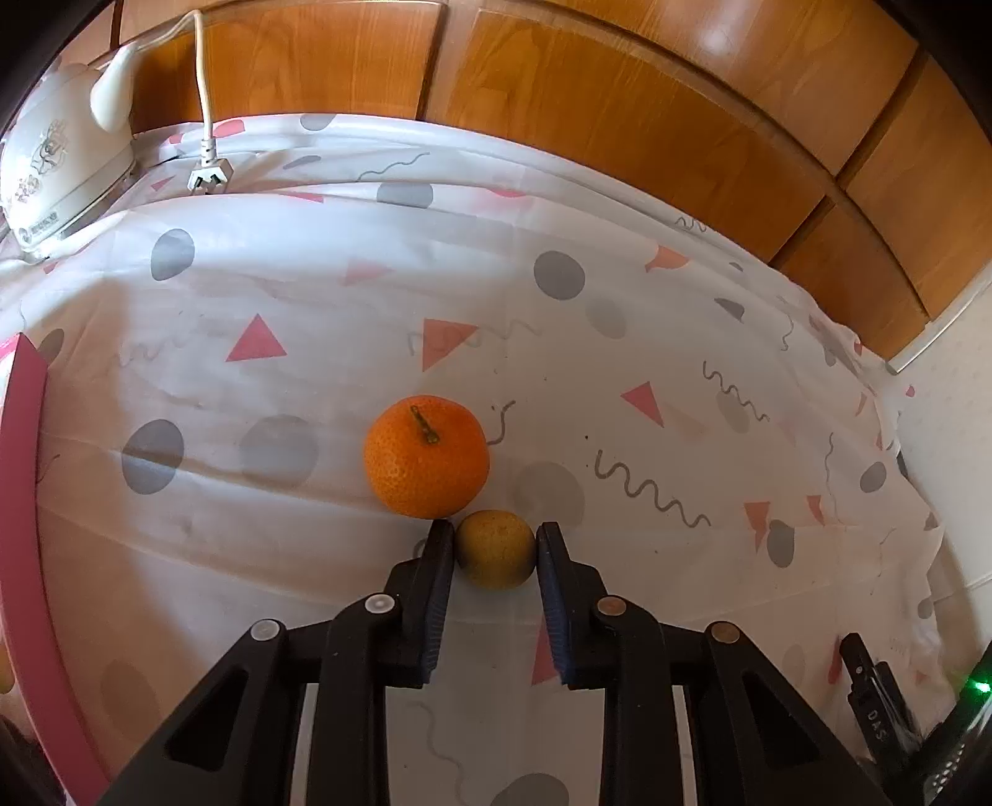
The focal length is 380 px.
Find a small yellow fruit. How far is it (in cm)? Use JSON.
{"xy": [494, 541], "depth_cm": 11.0}
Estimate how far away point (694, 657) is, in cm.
6.0
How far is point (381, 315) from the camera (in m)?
0.161
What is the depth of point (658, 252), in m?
0.202
